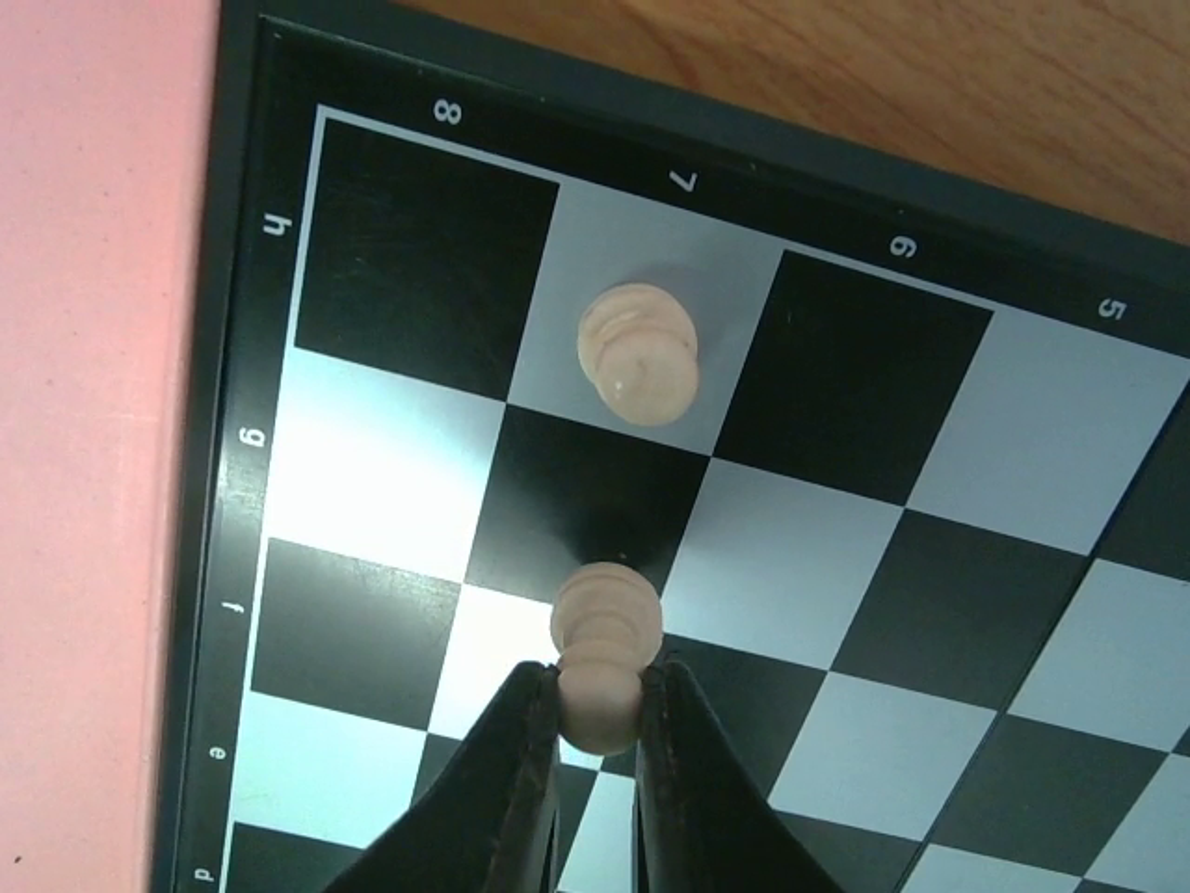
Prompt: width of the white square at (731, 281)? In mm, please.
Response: It measures about 31 mm.

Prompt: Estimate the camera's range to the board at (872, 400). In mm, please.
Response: 106 mm or so.

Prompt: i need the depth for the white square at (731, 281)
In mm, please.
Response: The camera is 101 mm from the white square at (731, 281).

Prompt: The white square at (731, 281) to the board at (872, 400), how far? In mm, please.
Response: Approximately 28 mm.

